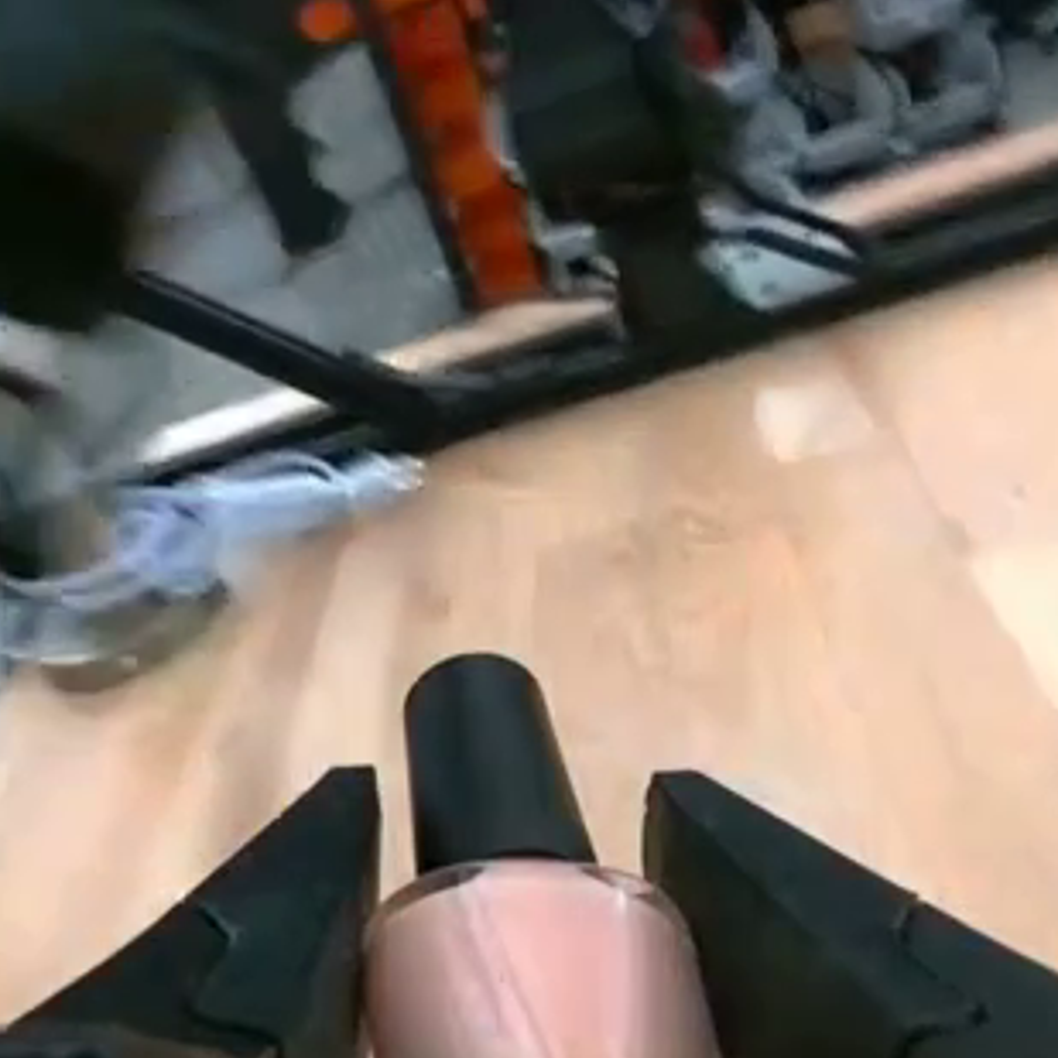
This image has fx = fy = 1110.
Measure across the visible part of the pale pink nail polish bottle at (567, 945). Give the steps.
Real size: about 2.5 cm
Endpoints: (368, 967), (681, 933)
Size in the image = sqrt((681 - 368)^2 + (967 - 933)^2) = 315 px
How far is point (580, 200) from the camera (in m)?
0.504
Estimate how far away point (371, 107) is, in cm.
250.7
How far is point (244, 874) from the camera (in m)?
0.080
